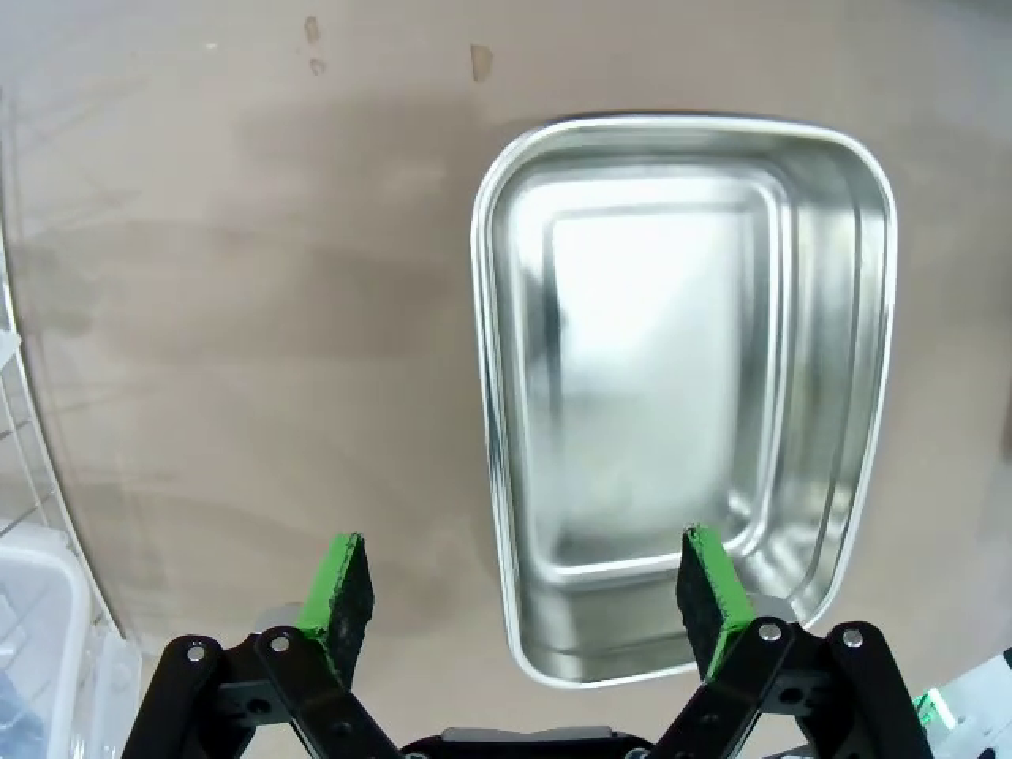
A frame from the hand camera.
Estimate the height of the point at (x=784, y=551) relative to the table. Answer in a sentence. Measured up from the table, the point at (x=784, y=551) is at 28 mm.
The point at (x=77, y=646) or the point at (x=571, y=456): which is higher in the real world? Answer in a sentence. Of the point at (x=77, y=646) and the point at (x=571, y=456), the point at (x=77, y=646) is higher.
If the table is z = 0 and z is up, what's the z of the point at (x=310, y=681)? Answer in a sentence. Relative to the table, the height of the point at (x=310, y=681) is 131 mm.
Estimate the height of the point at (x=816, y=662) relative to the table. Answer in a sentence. The point at (x=816, y=662) is 134 mm above the table.
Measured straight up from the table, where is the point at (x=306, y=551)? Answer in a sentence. Measured up from the table, the point at (x=306, y=551) is at 0 mm.
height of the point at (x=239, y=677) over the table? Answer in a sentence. The point at (x=239, y=677) is 127 mm above the table.
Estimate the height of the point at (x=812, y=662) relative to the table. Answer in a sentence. The point at (x=812, y=662) is 134 mm above the table.
